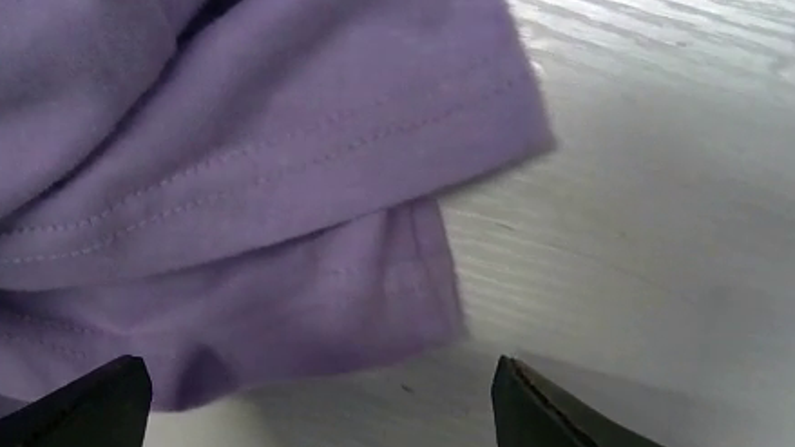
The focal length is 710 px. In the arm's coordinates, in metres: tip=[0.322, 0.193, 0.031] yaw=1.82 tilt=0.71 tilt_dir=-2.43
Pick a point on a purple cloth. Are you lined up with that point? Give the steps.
Purple cloth: pixel (109, 104)
Spot straight below the gripper: (337, 360)
Offset right in the picture ≈ -0.026 m
Offset up in the picture ≈ 0.055 m
Picture right, in the arm's axes = (cos(yaw), sin(yaw)) = (cos(1.82), sin(1.82)) = (-0.247, 0.969)
Picture up, in the arm's axes = (-sin(yaw), cos(yaw)) = (-0.969, -0.247)
Move = offset right · picture right + offset up · picture up = -0.026 · (-0.247, 0.969) + 0.055 · (-0.969, -0.247) = (-0.047, -0.039) m
New position = tip + move = (0.322, 0.193) + (-0.047, -0.039) = (0.275, 0.154) m
Distance to move = √((-0.047)² + (-0.039)²) = 0.061 m
Lined up (within 0.02 m)? 0.061 ≥ 0.02, so no
